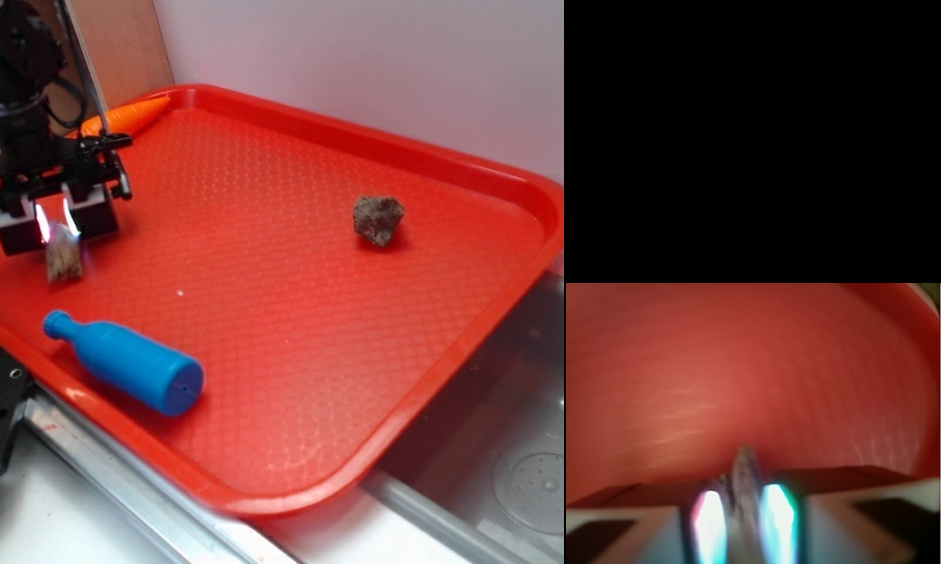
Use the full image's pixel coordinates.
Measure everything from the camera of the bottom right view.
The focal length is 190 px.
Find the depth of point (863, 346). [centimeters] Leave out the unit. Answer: 10
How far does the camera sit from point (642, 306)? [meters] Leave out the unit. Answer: 0.09
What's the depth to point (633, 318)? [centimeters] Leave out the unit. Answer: 9
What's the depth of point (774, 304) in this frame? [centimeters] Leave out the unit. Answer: 9
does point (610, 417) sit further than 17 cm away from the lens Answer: No.
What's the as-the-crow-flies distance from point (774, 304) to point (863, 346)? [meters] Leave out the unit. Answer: 0.05
